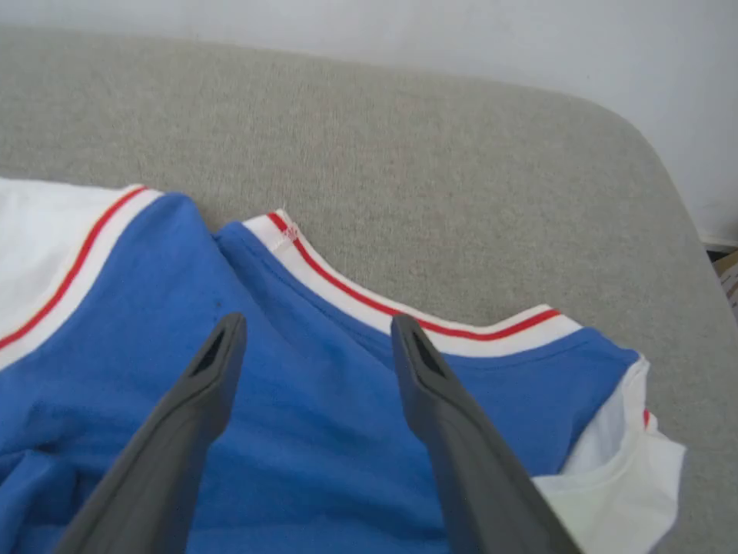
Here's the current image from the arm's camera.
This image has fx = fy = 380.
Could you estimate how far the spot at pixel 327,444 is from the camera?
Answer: It's about 15.5 cm away.
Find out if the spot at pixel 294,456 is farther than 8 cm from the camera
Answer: Yep.
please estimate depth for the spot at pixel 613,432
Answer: About 18.4 cm from the camera.
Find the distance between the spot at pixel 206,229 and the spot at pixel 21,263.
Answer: That's roughly 8.4 cm.
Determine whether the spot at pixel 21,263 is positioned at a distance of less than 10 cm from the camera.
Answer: Nope.
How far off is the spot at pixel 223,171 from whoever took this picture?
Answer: The camera is 21.4 cm from the spot at pixel 223,171.
